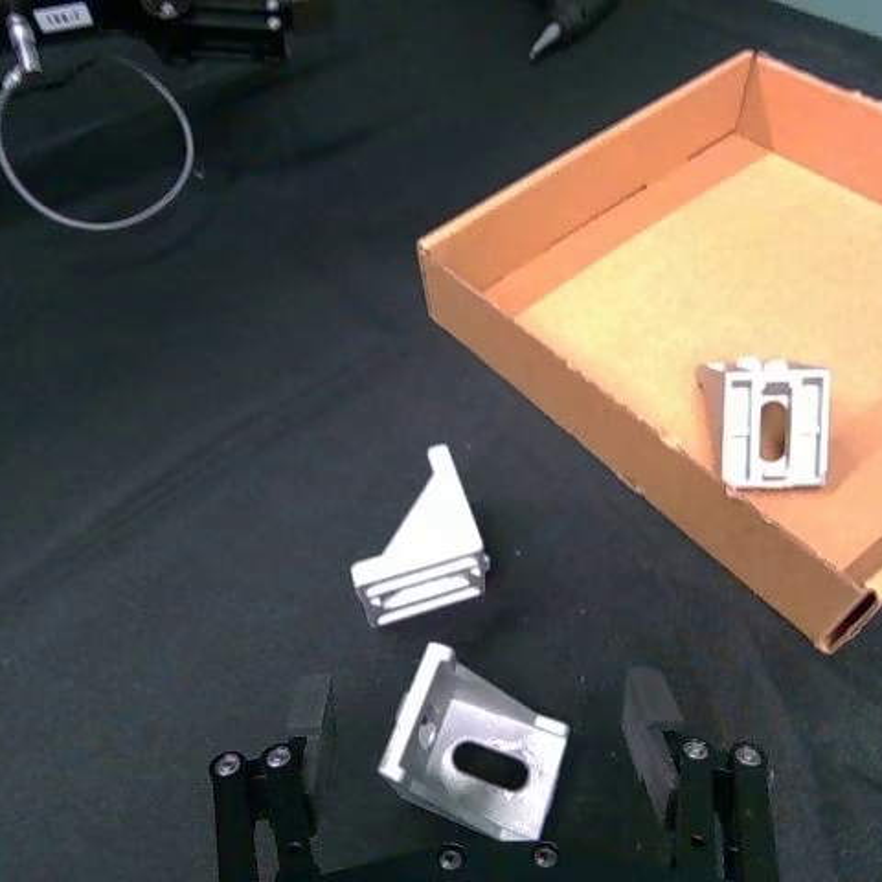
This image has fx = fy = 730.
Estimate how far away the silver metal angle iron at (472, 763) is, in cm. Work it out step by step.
Physical span ~ 3.7 cm
Edge pixels: (448, 819), (504, 693)
Span in the image = sqrt((504 - 448)**2 + (819 - 693)**2) = 138 px
Distance = focal length * physical span / span in the image = 730 * 3.7 / 138 = 19.6 cm
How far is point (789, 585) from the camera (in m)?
0.213
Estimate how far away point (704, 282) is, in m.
0.314
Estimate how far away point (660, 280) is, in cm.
31.7
